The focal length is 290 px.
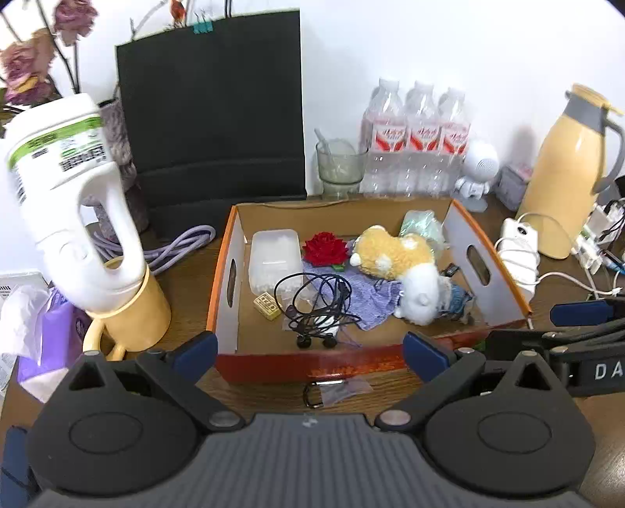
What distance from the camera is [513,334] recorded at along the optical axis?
0.423 ft

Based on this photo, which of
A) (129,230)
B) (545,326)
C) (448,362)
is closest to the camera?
(448,362)

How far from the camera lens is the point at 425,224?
0.376m

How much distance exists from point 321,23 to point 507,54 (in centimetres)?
35.3

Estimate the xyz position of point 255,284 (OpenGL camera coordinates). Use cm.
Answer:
(-6.5, -2.8, -33.9)

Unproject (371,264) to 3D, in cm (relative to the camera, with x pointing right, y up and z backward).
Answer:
(7.0, -0.4, -32.9)

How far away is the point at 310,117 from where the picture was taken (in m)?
0.445

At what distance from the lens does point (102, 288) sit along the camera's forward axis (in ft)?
0.732

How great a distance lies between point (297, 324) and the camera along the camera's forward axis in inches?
12.65

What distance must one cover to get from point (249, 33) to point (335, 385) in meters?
0.402

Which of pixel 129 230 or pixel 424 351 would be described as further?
pixel 129 230

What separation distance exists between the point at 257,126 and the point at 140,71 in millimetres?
183

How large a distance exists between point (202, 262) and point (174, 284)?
5.5 centimetres

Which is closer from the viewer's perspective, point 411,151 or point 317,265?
point 317,265

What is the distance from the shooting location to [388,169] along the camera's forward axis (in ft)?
1.529

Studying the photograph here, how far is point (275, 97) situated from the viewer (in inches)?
12.50

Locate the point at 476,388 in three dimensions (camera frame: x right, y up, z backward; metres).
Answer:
(0.052, -0.039, -0.074)

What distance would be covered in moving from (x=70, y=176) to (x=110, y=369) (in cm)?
21.7

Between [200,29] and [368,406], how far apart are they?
1.518ft

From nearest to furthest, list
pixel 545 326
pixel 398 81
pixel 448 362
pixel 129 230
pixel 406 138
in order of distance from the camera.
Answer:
pixel 448 362, pixel 129 230, pixel 545 326, pixel 398 81, pixel 406 138

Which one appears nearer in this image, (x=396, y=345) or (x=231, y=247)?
(x=396, y=345)

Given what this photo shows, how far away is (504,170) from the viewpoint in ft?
1.691

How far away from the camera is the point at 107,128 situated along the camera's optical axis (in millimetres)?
320
